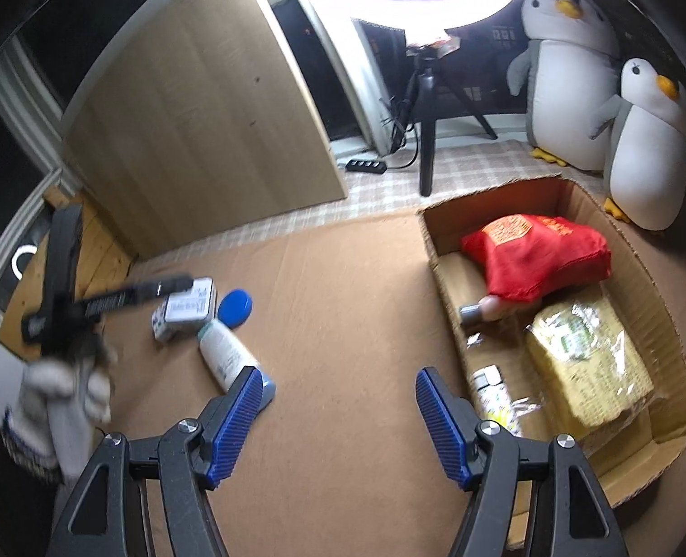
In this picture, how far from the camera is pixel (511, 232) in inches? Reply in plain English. Approximately 7.4 in.
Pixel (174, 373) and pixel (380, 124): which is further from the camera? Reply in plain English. Pixel (380, 124) is farther.
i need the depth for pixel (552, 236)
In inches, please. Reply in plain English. Around 6.4 in.
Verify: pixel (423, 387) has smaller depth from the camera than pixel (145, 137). Yes
